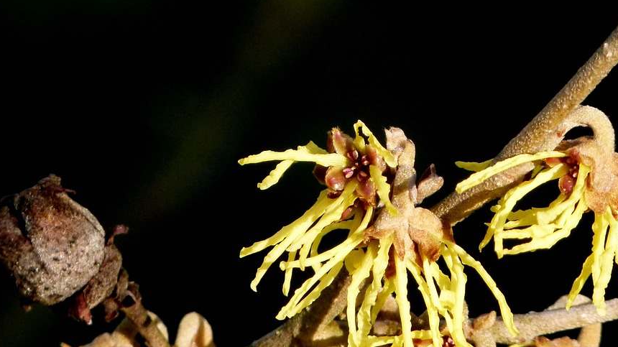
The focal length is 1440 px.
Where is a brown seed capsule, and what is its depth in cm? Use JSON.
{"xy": [47, 241], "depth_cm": 13.5}
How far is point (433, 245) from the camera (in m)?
0.138
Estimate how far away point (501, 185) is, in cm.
13.7
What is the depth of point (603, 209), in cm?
13.6
